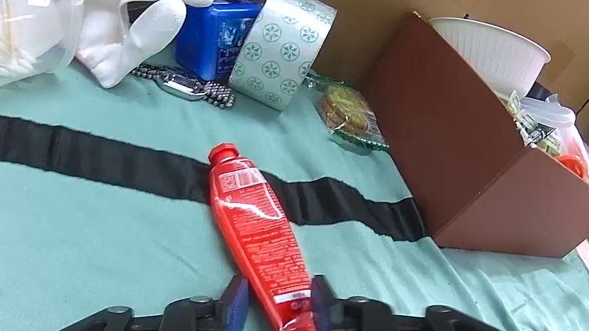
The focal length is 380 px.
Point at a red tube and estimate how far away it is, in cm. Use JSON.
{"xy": [260, 235], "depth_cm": 16.5}
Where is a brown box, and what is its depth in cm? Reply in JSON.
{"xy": [461, 165], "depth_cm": 22.3}
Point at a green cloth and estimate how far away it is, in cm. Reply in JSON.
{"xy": [33, 255], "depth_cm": 12.8}
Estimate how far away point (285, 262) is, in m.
0.16
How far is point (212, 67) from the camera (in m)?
0.23
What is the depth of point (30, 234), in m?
0.13
